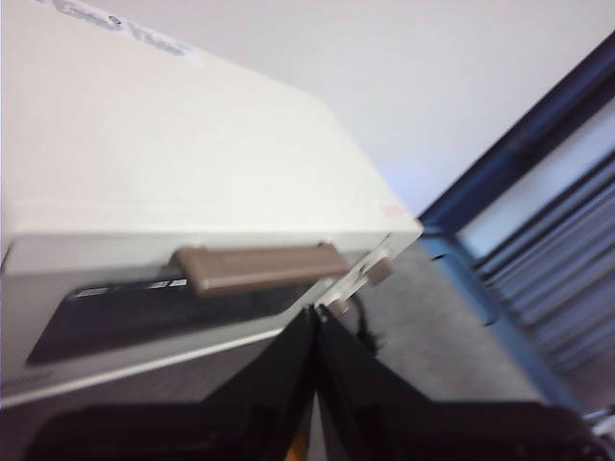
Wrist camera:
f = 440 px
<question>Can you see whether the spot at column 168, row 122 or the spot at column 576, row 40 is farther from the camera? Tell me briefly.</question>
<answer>I'd go with the spot at column 576, row 40.</answer>
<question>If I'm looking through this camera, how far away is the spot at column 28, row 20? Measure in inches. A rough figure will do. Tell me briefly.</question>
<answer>Depth: 10 inches.</answer>
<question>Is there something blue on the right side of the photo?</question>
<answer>Yes, there is a blue frame-like edge on the right side.</answer>
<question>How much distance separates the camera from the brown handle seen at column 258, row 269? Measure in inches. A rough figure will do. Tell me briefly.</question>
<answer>The brown handle seen at column 258, row 269 sits about 10 inches away.</answer>
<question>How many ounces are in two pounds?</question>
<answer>There are 32 ounces in two pounds.</answer>
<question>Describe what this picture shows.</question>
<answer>A tilted, slightly blurry view shows a large white box-like piece with a brown bar on its front, a dark gripper at the bottom and a blue-edged structure on the right.</answer>
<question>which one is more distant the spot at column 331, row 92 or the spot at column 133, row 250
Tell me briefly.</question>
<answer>The spot at column 331, row 92, it's more distant.</answer>
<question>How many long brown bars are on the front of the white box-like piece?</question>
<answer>There is one long brown bar.</answer>
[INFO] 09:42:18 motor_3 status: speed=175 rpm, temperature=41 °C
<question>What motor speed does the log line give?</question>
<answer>The log line gives a motor speed of 175 rpm.</answer>
